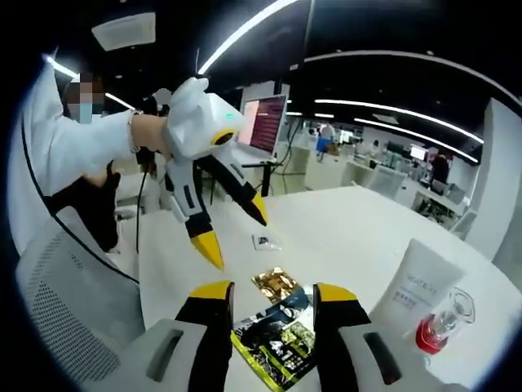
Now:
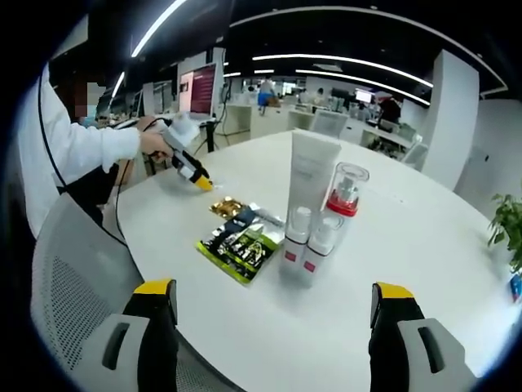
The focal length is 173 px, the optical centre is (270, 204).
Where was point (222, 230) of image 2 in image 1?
[262, 317]
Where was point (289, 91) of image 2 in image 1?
[346, 139]
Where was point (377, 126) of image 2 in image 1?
[429, 187]
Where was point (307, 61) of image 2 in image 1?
[366, 110]
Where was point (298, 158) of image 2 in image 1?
[407, 277]
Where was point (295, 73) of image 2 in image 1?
[353, 121]
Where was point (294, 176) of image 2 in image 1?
[393, 299]
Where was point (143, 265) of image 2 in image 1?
[152, 325]
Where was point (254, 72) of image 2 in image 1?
[315, 115]
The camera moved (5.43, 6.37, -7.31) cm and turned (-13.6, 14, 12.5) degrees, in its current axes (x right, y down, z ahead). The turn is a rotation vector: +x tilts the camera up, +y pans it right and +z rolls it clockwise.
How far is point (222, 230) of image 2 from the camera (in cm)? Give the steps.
Same point in image 1: (262, 317)
Lens distortion: too large to triangulate
Depth by eye ≈ 30.9 cm
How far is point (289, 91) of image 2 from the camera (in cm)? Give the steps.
Same point in image 1: (346, 139)
Lens distortion: too large to triangulate
Depth by eye ≈ 454.2 cm
